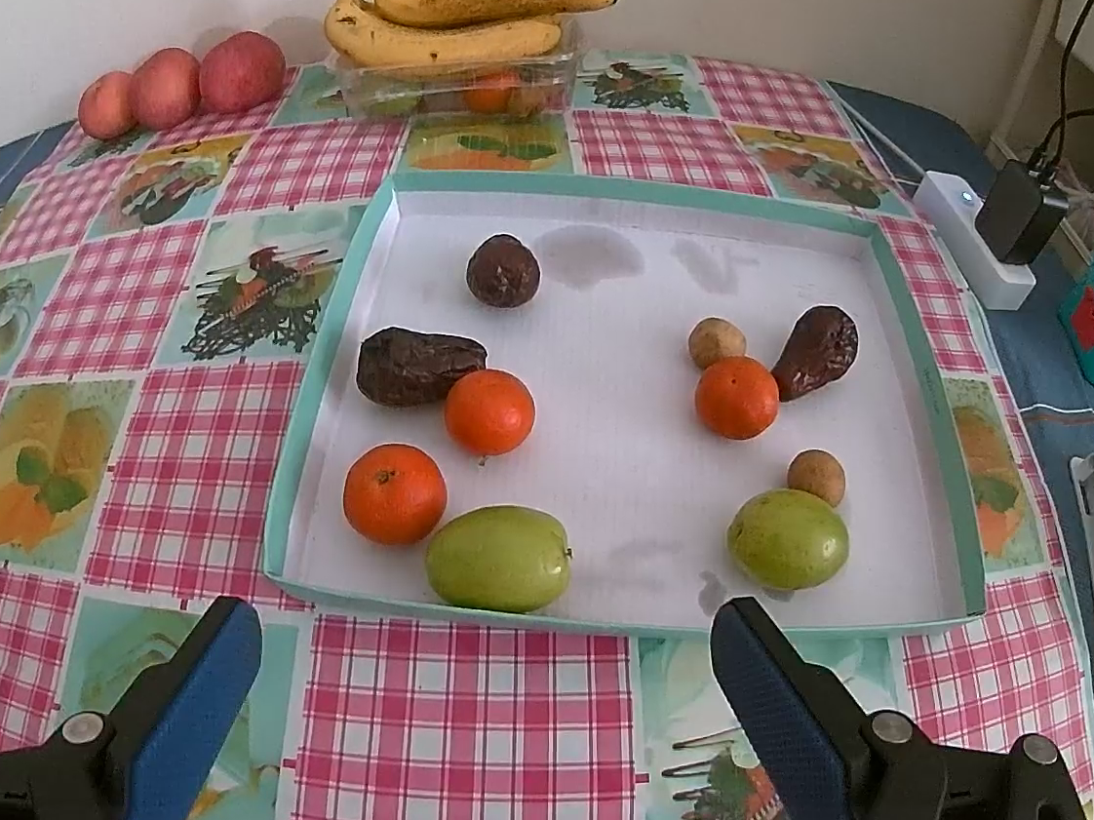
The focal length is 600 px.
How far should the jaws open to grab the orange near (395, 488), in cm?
Around 3.8cm, I'd say.
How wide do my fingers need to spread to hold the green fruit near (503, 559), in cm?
I'd put it at 4.9cm.
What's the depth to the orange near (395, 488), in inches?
8.4in.
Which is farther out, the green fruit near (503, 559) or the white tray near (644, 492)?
The more distant is the white tray.
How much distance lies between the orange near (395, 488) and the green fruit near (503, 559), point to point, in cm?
Straight line: 4.7cm.
